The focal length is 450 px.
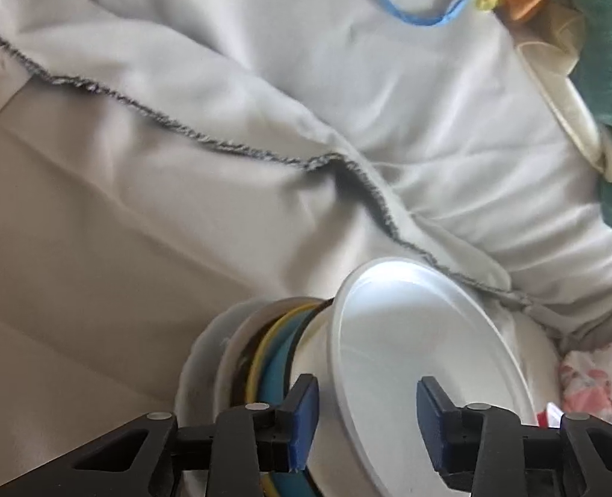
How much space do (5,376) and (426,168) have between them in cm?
51.7

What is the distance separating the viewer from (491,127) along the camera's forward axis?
53.5 cm

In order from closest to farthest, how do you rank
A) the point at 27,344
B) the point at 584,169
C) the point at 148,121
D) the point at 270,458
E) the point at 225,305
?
the point at 270,458, the point at 27,344, the point at 225,305, the point at 148,121, the point at 584,169

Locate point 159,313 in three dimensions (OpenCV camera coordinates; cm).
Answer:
(-8.9, 3.8, 26.1)

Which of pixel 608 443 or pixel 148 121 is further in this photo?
pixel 148 121

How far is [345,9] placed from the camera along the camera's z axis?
0.43m

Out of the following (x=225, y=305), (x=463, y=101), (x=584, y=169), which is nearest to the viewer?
(x=225, y=305)

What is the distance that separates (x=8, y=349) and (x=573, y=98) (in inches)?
24.49

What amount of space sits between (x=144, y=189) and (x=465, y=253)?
492 millimetres

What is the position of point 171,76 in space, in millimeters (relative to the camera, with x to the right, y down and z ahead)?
(-128, -158, 384)

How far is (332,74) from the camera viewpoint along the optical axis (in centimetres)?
47.7

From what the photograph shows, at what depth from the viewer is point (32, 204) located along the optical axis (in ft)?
0.80

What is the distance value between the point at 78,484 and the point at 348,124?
50.2 cm

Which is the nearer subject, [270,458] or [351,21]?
[270,458]

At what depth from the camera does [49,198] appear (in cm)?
25.4

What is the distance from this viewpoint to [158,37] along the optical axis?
0.37 m

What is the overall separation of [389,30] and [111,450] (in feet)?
1.56

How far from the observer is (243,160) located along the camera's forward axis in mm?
400

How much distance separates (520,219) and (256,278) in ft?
1.60

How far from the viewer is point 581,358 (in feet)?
2.41

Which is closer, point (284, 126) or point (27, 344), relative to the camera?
point (27, 344)

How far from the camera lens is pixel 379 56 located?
465 millimetres

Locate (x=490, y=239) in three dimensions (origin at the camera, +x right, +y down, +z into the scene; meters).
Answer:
(0.291, -0.017, 0.672)
